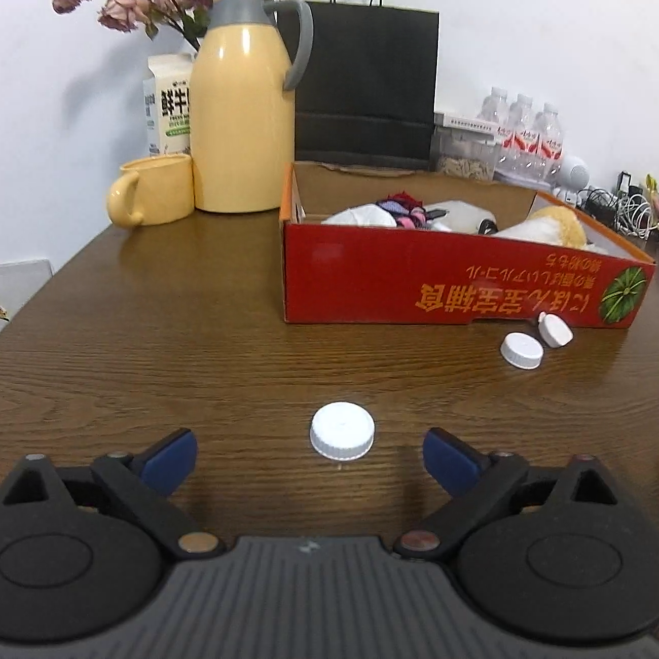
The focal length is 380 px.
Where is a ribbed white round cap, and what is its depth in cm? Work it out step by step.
Pixel: (342, 430)
Opposite edges: (311, 425), (373, 437)
Size in the image = √((373 − 311)² + (437 − 425)²) = 63 px
Real size ≈ 2.9 cm
Distance = focal length × real size ÷ size in the image = 380 × 2.9 ÷ 63 = 17.5 cm
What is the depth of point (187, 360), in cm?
22.2
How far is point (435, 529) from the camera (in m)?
0.065
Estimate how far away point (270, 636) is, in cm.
3.8
